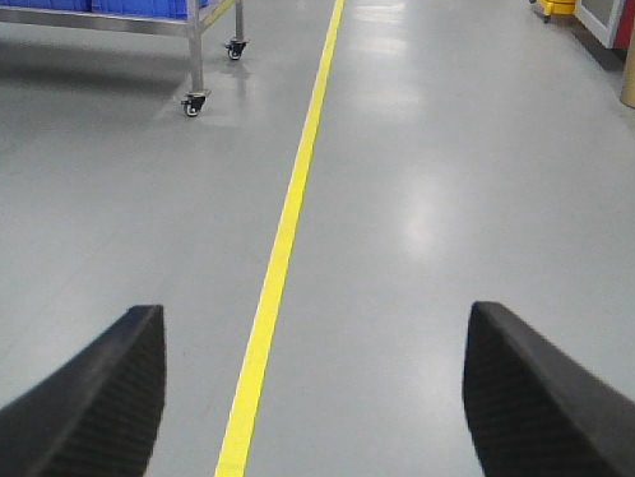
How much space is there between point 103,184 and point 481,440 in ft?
6.964

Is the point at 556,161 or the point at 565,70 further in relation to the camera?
the point at 565,70

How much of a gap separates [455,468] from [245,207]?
1.084m

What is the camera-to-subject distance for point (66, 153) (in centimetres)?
227.6

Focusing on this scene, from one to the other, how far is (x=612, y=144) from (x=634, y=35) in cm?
68.8

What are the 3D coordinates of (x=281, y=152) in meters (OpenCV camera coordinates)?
(-0.138, -0.327, 2.372)

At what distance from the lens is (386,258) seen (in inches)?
72.10

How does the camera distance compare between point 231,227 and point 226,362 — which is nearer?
point 226,362

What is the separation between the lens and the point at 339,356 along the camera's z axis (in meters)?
1.489

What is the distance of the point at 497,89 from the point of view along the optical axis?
10.841 feet

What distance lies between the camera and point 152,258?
1.776 metres

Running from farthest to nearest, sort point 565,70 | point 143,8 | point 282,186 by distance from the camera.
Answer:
1. point 565,70
2. point 143,8
3. point 282,186

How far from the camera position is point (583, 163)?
2650 millimetres

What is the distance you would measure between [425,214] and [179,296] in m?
0.836

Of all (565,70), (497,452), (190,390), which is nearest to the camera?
(497,452)

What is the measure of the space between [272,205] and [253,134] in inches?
21.31

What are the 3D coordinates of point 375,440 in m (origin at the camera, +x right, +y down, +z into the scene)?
(0.114, 0.395, 1.278)

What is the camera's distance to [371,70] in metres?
3.467

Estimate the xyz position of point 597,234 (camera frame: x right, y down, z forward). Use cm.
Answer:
(97.5, -1.7, 222.3)

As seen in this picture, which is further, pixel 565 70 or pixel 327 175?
pixel 565 70

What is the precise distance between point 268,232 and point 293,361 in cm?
55.3

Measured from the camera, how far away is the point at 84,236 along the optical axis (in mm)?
1841

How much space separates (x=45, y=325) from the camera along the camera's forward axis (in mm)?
1518
